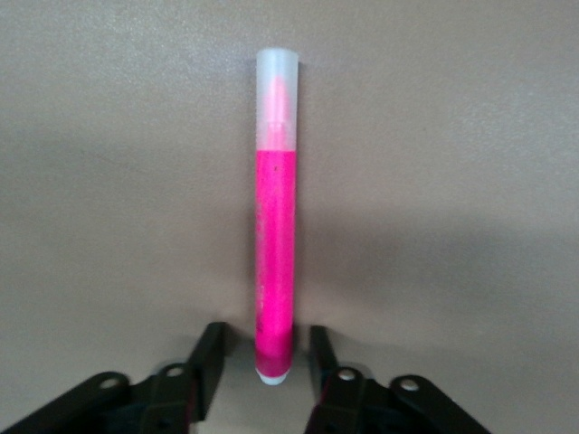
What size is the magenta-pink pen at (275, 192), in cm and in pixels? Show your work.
Real span ≈ 12.7 cm
Edge pixels: (273, 384), (277, 48)
Span in the image = √((277 - 273)² + (384 - 48)²) = 336 px
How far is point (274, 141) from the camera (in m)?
0.122
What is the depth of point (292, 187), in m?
0.128
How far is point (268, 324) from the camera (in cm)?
13.4
